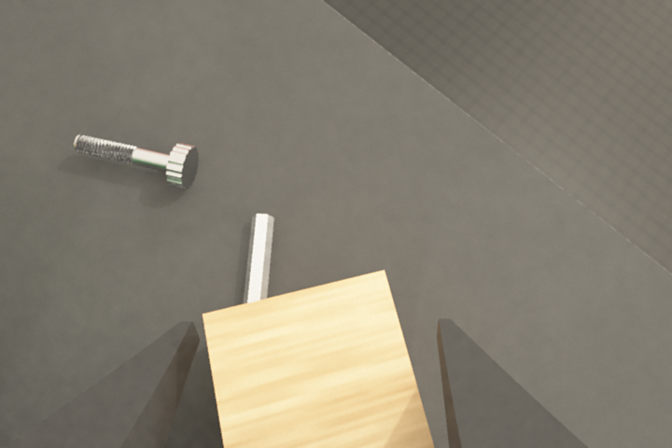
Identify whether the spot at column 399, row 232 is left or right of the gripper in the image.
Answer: Right
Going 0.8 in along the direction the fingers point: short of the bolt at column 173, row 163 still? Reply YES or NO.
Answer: YES
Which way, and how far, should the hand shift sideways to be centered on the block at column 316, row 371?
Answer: Right by 0.1 in
